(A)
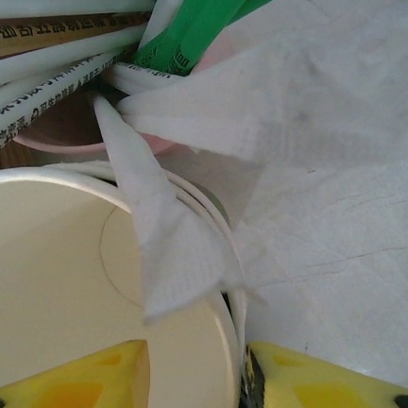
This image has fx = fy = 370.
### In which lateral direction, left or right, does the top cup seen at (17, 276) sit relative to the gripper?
left

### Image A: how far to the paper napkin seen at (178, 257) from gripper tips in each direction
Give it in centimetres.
0.4 centimetres to the left, 2.9 centimetres up, 0.2 centimetres forward

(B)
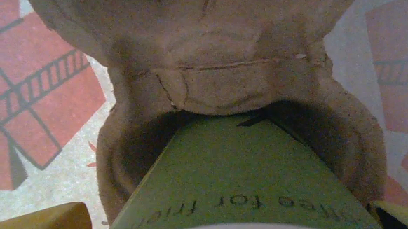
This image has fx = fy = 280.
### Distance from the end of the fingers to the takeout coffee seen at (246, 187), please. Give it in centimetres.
roughly 4.0 centimetres

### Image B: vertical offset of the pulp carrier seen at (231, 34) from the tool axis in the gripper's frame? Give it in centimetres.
5.5 centimetres up

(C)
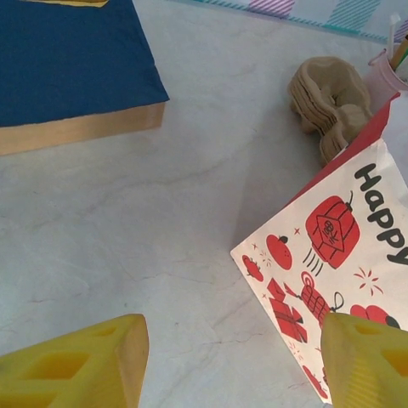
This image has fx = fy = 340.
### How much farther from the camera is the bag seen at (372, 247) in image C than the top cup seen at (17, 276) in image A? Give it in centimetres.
8.4 centimetres

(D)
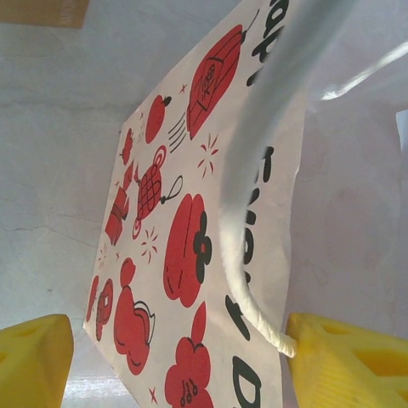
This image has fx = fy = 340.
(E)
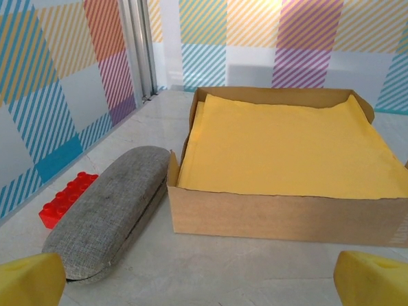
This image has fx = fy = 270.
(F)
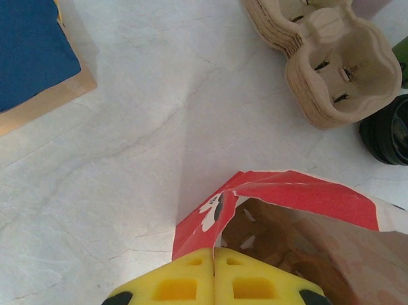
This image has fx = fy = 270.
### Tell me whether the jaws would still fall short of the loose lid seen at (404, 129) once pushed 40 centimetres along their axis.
no

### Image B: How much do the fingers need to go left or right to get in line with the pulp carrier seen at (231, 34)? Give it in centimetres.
0.2 centimetres to the right

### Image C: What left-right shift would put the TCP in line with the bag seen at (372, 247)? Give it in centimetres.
9.1 centimetres to the right

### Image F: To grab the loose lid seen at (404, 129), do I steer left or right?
right

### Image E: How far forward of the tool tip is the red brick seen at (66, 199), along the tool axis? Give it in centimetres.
roughly 14.7 centimetres

